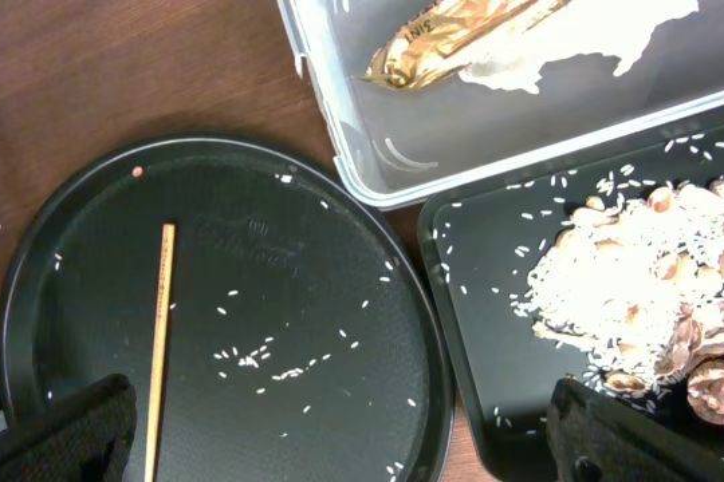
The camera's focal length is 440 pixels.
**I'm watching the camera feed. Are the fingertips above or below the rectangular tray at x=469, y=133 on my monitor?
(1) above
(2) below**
2

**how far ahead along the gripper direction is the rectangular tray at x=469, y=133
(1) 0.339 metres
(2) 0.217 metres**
2

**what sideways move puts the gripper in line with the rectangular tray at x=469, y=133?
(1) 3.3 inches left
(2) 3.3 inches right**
2

